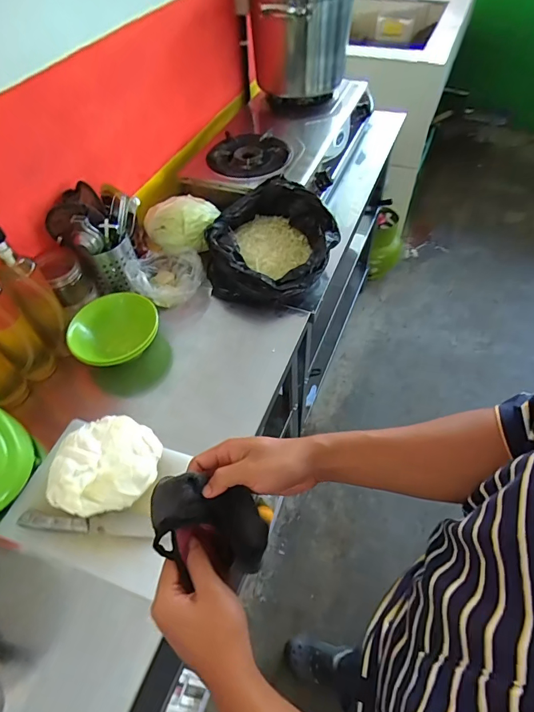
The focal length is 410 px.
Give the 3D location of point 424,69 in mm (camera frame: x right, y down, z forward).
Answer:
(563, -1024, 1457)

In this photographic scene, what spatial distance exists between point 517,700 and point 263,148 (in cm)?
109.6

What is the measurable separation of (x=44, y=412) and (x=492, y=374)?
156.8 centimetres

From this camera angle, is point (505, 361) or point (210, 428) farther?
point (505, 361)

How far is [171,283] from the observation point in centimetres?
92.6

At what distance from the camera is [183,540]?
1.389ft

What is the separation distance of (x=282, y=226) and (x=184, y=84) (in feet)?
1.704

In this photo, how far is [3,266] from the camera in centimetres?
66.8

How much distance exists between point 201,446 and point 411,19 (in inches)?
78.31

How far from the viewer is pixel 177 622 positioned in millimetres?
377

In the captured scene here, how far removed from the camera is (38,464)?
2.309 feet

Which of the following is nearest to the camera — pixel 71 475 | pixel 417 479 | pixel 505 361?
pixel 417 479

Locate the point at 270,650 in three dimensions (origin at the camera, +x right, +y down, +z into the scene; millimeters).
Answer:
(9, 861, 1194)

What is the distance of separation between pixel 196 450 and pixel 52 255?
0.481 m

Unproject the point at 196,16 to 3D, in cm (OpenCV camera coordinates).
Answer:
(-17.2, -82.8, 99.4)

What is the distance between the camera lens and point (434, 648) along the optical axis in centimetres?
32.4

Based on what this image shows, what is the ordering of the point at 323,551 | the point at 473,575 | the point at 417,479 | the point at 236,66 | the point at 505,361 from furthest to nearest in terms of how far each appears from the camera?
the point at 505,361
the point at 323,551
the point at 236,66
the point at 417,479
the point at 473,575

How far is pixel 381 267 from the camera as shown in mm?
1916

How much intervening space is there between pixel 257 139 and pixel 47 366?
2.440 feet

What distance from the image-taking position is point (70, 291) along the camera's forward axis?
79.2 cm

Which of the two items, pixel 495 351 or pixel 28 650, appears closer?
pixel 28 650

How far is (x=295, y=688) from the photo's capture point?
114.0 centimetres

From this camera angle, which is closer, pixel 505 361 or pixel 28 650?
pixel 28 650
